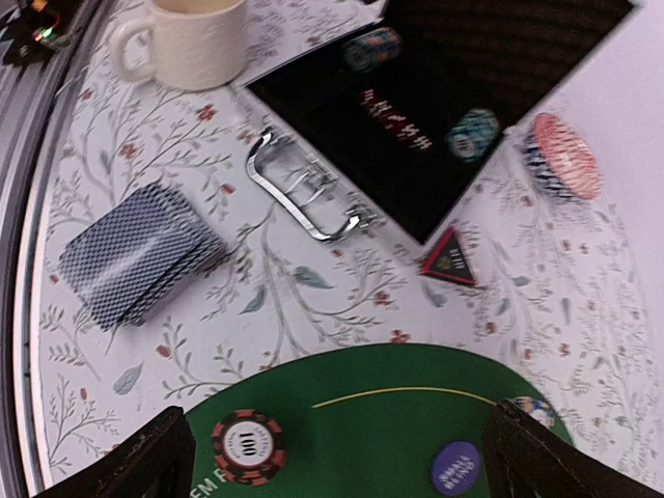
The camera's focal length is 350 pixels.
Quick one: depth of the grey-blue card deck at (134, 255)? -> 0.204 m.
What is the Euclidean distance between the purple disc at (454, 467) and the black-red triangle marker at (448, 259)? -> 0.176 m.
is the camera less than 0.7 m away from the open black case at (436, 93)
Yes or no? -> Yes.
